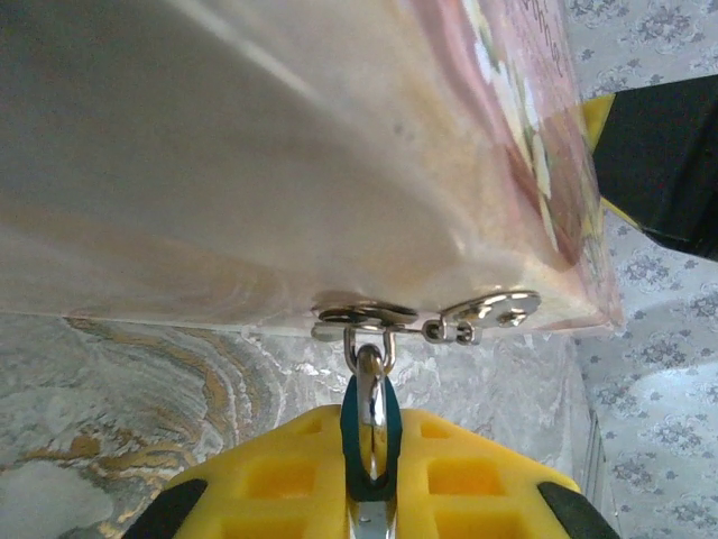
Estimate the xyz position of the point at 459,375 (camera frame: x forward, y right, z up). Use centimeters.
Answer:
(24.4, 5.3, -5.8)

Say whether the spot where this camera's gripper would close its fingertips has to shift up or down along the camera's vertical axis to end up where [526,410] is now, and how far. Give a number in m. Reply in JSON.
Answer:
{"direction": "down", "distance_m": 0.074}

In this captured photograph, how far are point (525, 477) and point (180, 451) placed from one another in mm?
77

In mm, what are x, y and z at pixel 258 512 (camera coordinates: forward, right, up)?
(57, -14, -32)

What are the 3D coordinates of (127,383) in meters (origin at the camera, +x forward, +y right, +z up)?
(0.094, -0.051, -0.024)

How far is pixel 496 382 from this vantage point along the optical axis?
0.962ft

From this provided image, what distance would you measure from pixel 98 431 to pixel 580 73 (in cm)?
65.3

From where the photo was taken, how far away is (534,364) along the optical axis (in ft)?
1.261

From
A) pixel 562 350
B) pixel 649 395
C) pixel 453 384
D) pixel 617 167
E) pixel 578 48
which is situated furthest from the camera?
pixel 649 395

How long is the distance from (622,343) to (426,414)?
626 mm

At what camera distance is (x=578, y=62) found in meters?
0.566

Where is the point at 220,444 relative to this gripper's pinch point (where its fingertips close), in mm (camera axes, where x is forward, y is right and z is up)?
(18, -38, -9)

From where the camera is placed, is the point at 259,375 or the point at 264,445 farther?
the point at 259,375

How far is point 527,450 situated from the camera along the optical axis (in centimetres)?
33.0

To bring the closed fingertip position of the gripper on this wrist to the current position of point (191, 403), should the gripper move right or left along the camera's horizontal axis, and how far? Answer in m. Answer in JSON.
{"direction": "left", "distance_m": 0.043}

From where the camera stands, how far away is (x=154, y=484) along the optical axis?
0.095 m

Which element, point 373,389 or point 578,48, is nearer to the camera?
point 373,389

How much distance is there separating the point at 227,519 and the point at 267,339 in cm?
7.5

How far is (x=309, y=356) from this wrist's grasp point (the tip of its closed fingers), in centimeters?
5.4

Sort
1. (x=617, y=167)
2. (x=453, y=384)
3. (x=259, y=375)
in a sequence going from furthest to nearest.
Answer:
(x=453, y=384) > (x=617, y=167) > (x=259, y=375)

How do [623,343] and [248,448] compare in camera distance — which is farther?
[623,343]

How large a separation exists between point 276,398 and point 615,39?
0.625 metres

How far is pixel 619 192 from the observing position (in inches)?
6.91

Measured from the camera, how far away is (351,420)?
7.9cm

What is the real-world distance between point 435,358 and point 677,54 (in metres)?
0.536

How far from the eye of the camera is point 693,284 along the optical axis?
0.551 meters

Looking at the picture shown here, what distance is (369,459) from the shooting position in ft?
0.244
